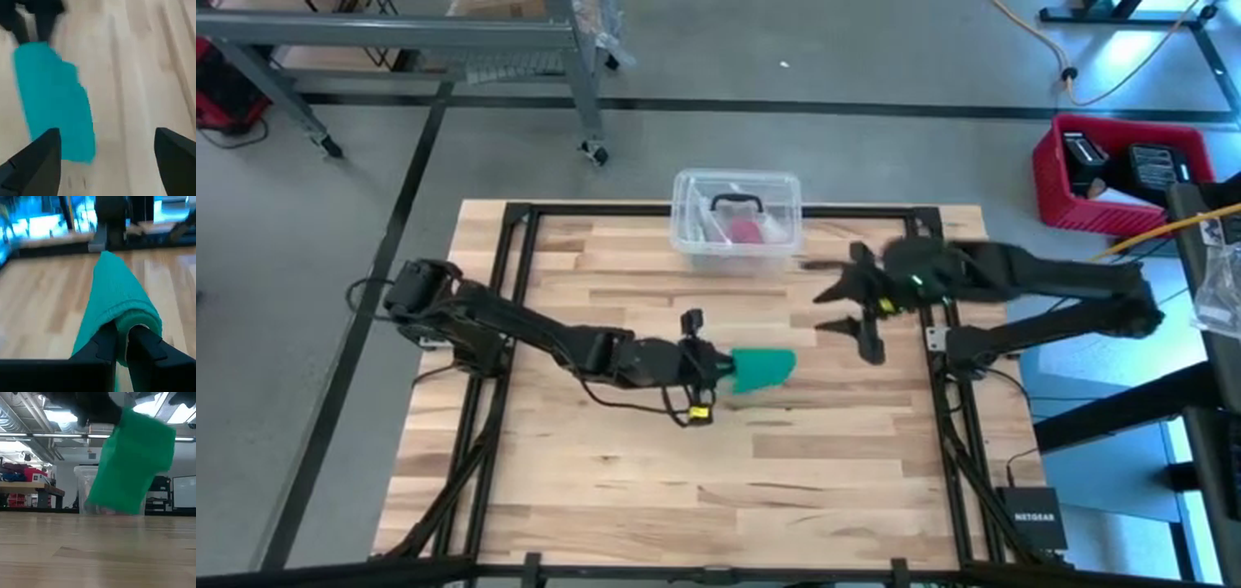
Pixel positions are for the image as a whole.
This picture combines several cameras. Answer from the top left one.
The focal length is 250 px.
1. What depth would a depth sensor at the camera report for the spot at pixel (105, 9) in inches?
Around 22.5 inches.
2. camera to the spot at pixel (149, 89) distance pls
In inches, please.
Somewhere near 17.9 inches.
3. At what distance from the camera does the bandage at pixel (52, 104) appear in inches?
Maybe 9.7 inches.
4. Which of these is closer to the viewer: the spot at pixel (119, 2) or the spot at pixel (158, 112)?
Looks like the spot at pixel (158, 112).
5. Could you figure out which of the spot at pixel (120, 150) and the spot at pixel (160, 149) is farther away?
That would be the spot at pixel (120, 150).
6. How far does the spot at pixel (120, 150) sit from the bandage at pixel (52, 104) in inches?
Best guess: 7.3 inches.
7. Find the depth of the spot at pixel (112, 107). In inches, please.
About 17.2 inches.
